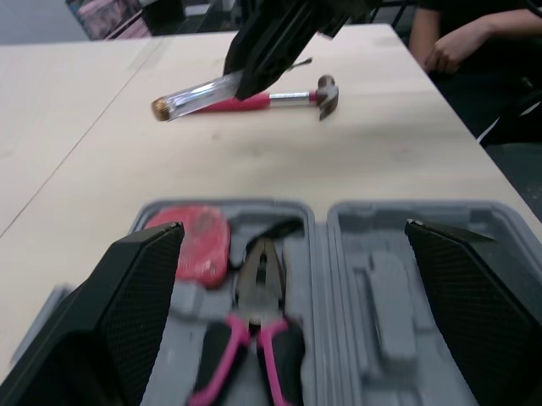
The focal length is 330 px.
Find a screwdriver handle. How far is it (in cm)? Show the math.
Pixel: (281, 342)
Opposite edges: (259, 362), (301, 362)
Apparent size = 301 − 259 = 42 px
Real size ≈ 2.0 cm
Depth = focal length × real size / apparent size = 330 × 2.0 / 42 = 15.7 cm
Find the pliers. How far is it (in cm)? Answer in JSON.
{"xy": [258, 300], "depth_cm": 18.3}
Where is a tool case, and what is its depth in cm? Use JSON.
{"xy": [377, 353], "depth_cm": 16.6}
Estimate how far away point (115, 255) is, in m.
0.07
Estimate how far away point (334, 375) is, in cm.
14.9
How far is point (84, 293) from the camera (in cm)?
6.1
